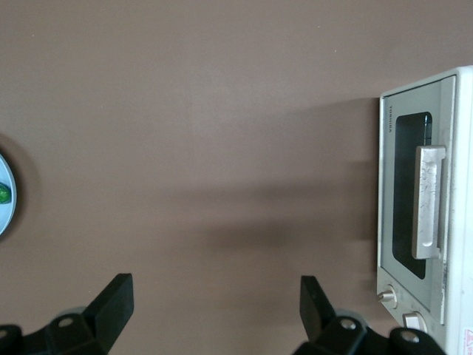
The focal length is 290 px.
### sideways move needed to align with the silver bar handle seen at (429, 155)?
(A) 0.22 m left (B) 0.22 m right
(B) 0.22 m right

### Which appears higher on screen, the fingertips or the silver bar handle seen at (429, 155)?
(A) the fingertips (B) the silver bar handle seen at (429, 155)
(B) the silver bar handle seen at (429, 155)

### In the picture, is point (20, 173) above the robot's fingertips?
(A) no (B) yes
(B) yes

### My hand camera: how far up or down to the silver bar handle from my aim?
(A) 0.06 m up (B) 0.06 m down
(A) 0.06 m up

